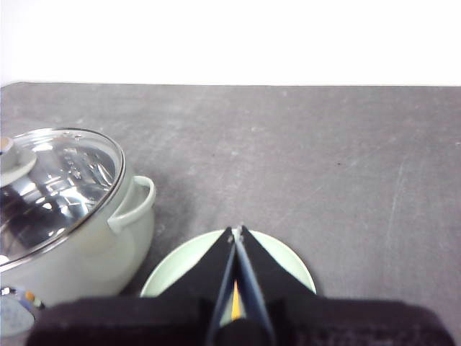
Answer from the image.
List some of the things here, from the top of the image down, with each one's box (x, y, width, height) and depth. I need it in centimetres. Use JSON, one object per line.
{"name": "white pot with lid", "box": [0, 129, 156, 177], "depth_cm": 31.1}
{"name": "light green plate", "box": [140, 230, 175, 66], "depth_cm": 41.3}
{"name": "orange object", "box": [24, 291, 11, 10], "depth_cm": 29.9}

